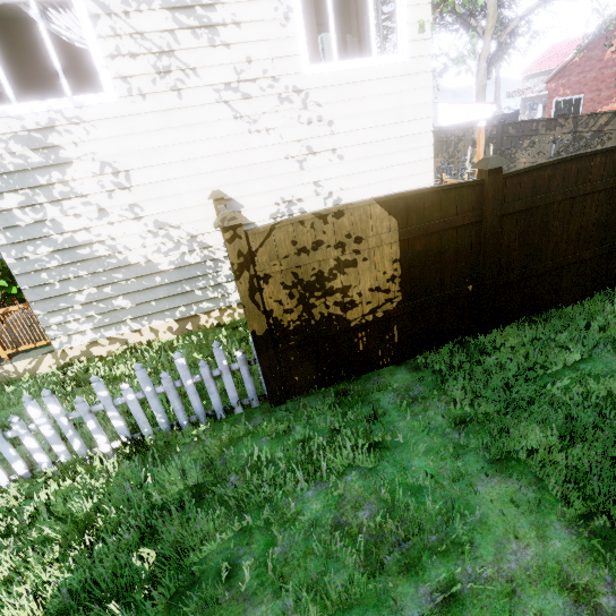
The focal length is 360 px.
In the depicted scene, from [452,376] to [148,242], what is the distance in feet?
18.1

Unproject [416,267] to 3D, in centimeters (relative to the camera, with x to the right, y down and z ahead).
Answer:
(144, -53, 476)

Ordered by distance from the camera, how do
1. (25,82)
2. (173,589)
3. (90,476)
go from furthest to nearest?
(25,82)
(90,476)
(173,589)

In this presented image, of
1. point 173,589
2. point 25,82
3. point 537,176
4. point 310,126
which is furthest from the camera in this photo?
point 25,82

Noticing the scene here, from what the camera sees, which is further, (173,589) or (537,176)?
(537,176)

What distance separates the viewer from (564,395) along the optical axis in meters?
4.04

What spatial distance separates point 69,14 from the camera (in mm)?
5432

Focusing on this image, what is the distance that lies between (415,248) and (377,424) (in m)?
2.25

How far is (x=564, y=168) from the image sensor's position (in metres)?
4.83

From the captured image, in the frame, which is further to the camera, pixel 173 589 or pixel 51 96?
pixel 51 96

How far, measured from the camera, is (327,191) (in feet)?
23.5

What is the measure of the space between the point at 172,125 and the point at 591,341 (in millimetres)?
7092

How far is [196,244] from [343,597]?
19.3ft

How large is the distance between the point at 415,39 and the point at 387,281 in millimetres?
4928

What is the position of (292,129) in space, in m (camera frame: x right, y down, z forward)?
(-0.26, -3.18, 6.60)

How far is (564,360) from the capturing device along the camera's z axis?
179 inches

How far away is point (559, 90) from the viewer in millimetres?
21618

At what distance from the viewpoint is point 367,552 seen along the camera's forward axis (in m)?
2.95

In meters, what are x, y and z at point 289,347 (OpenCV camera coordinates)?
(-0.23, 0.51, 4.65)

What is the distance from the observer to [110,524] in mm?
3713

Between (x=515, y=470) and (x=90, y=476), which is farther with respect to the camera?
(x=90, y=476)

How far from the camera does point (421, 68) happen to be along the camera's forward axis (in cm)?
681

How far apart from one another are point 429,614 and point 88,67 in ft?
36.4
